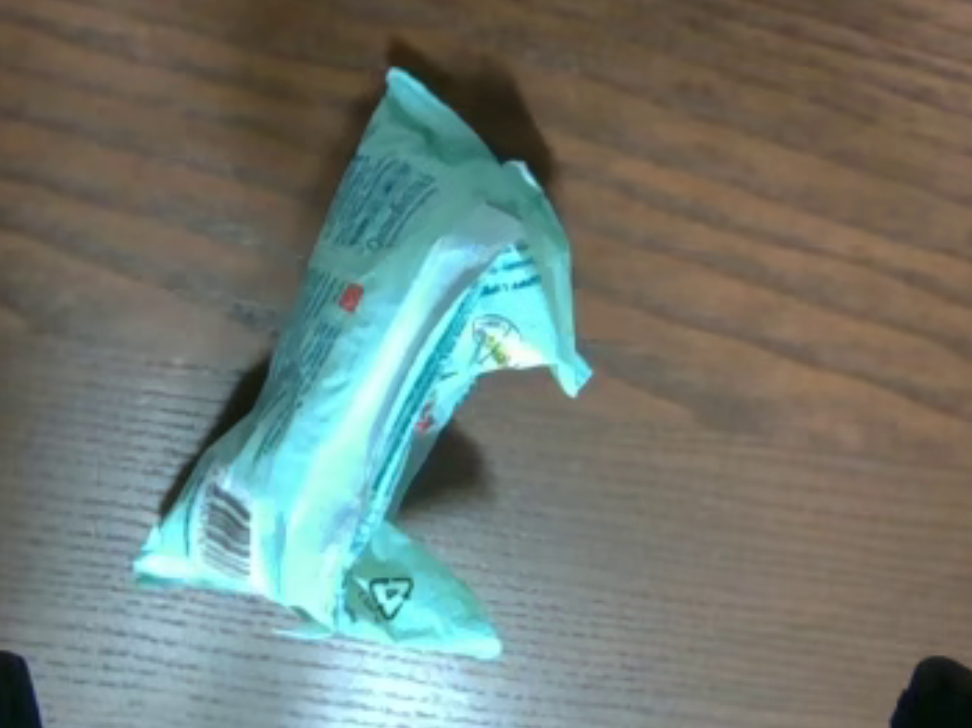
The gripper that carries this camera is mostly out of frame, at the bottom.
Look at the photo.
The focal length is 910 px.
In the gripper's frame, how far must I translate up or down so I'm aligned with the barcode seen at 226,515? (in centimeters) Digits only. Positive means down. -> 3.0
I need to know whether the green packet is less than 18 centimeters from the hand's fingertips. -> yes
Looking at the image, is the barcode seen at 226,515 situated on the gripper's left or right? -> left
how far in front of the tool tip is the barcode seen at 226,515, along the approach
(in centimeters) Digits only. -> 8.1
